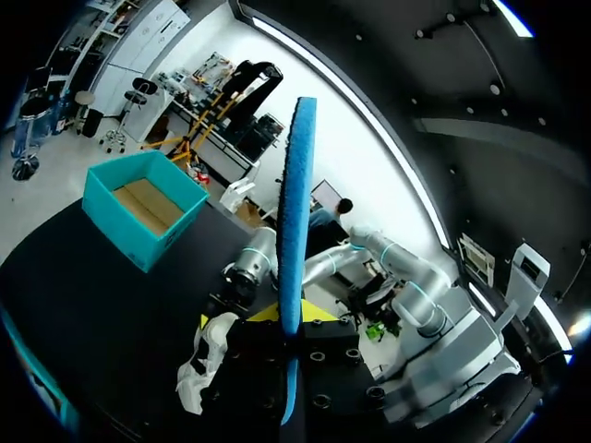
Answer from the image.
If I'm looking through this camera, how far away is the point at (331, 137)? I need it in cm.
290.2 cm
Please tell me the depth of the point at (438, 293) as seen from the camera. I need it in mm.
412 mm
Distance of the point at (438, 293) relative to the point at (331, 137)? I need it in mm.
2981 mm
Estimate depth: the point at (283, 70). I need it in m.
2.362 m
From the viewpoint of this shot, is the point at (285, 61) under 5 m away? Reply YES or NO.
YES
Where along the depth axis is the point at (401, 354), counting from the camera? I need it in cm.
56.4 cm
